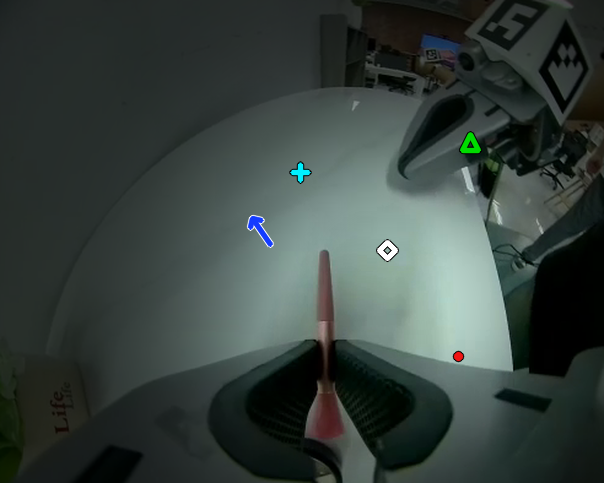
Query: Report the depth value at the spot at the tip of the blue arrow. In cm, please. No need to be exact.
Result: 19cm
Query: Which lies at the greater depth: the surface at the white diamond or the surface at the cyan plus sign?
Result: The surface at the cyan plus sign
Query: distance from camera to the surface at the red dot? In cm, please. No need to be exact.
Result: 10cm
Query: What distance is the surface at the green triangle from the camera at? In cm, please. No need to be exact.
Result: 10cm
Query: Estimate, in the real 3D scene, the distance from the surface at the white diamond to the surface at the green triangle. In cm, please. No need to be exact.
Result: 11cm
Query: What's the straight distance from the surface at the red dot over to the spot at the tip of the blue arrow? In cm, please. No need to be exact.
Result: 22cm
